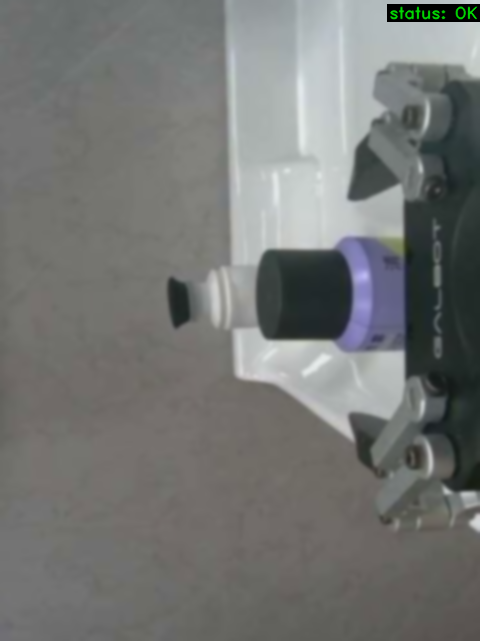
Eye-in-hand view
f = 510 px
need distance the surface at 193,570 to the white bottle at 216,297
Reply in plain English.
It's about 362 mm.
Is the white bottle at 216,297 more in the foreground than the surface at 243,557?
yes
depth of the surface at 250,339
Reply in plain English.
Its depth is about 498 mm.
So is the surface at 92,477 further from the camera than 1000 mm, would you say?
no
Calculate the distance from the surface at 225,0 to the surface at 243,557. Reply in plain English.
Best guess: 571 mm.
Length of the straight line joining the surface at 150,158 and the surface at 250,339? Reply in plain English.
201 mm or so.
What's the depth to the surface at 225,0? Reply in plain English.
Approximately 490 mm.
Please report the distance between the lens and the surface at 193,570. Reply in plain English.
The surface at 193,570 sits about 534 mm away.
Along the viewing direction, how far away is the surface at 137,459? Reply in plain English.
That's 514 mm.
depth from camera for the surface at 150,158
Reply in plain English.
Somewhere near 495 mm.
